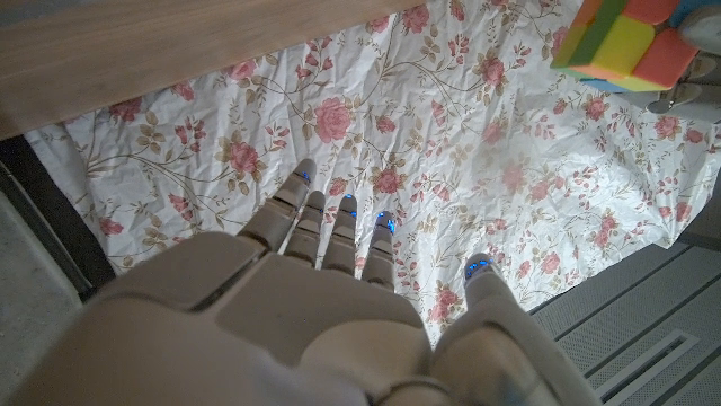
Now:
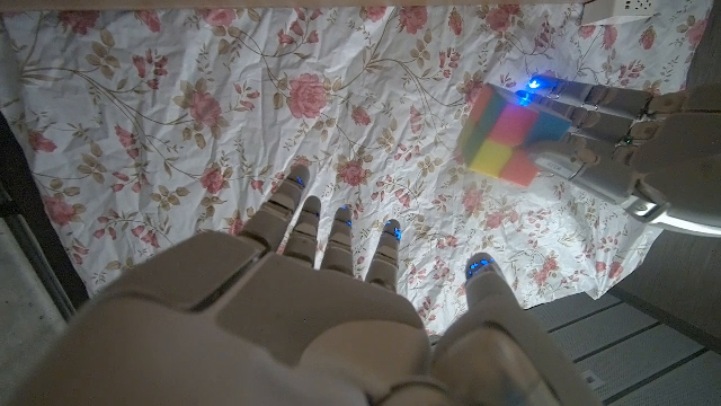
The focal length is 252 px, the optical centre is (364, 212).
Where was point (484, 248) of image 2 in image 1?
[535, 223]
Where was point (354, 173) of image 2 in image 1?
[389, 180]
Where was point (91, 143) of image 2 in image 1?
[151, 216]
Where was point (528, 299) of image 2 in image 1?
[594, 265]
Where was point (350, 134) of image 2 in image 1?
[379, 144]
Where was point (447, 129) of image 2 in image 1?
[472, 113]
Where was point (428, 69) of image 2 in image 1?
[441, 61]
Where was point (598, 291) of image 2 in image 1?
[669, 239]
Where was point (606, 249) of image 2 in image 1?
[667, 192]
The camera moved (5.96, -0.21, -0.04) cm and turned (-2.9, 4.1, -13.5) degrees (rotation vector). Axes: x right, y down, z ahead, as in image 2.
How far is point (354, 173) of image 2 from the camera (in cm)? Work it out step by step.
Match in image 1: (389, 180)
Lens distortion: small
Corrected for the turn = (389, 180) rotated by (2.9, -4.1, 13.5) degrees = (379, 172)
Shift in x = 379 - 354 = 25 px
Pixels from centre = 379 - 364 = 15 px
Depth = (focal length × move right - pixels from centre × move ahead) / shift = (252 × 5.96 - 15 × (-0.04)) / 25 = (1501.92 - (-0.6)) / 25 = 1502.52 / 25 = 60.1 cm
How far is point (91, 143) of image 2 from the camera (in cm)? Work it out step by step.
Match in image 1: (151, 216)
Lens distortion: small
Corrected for the turn = (151, 216) rotated by (2.9, -4.1, 13.5) degrees = (124, 147)
Shift in x = 124 - 91 = 33 px
Pixels from centre = 124 - 364 = -240 px
Depth = (focal length × move right - pixels from centre × move ahead) / shift = (252 × 5.96 - (-240) × (-0.04)) / 33 = (1501.92 - 9.6) / 33 = 1492.32 / 33 = 45.2 cm
